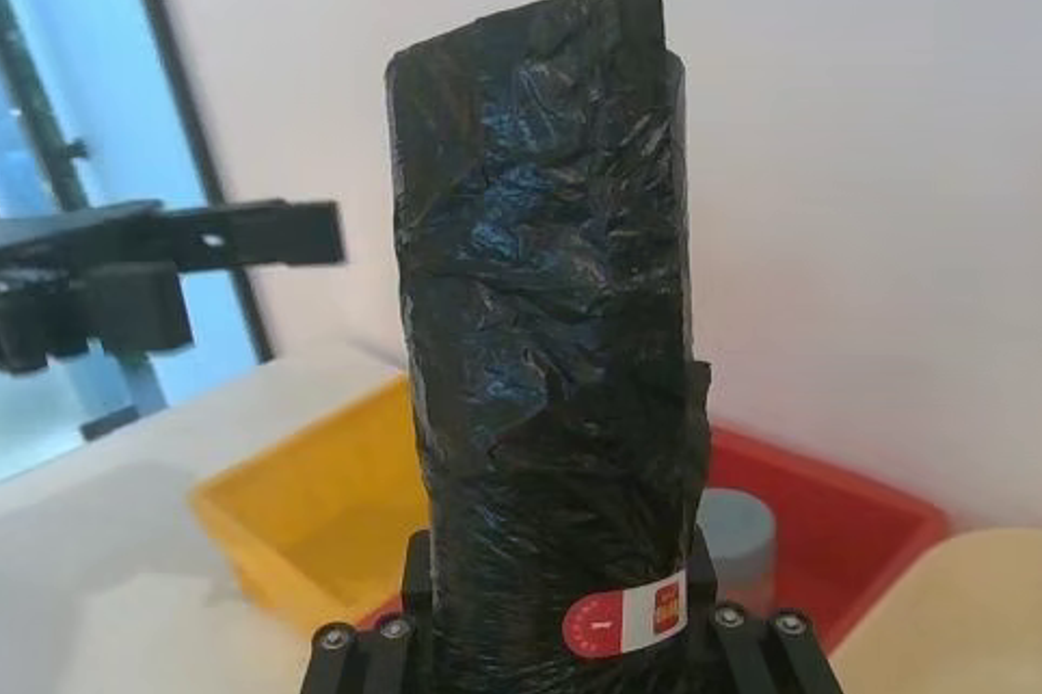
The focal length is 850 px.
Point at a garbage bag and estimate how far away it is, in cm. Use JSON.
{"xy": [535, 117], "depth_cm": 11.2}
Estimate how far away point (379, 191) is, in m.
0.683
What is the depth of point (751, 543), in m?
0.375
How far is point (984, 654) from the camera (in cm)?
38.7
